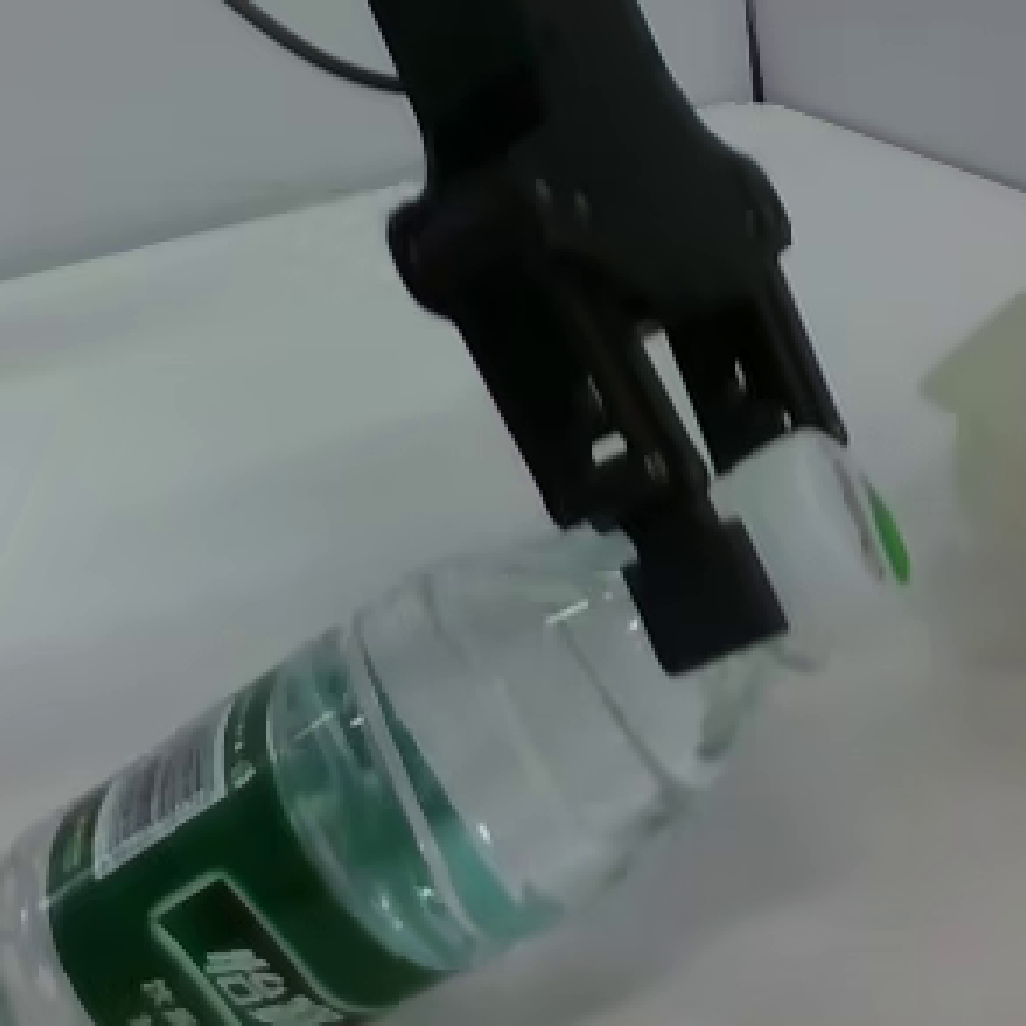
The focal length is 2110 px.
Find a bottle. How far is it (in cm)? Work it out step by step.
Position in the image: (393, 810)
Edges: (335, 630), (537, 933)
Span in pixels = √((537 - 335)² + (933 - 630)²) = 364 px
Physical span ≈ 5.8 cm
Distance = focal length · physical span / span in pixels = 2110 · 5.8 / 364 = 33.6 cm
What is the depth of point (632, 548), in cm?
32.3
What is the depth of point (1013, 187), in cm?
83.4
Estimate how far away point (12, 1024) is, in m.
0.367
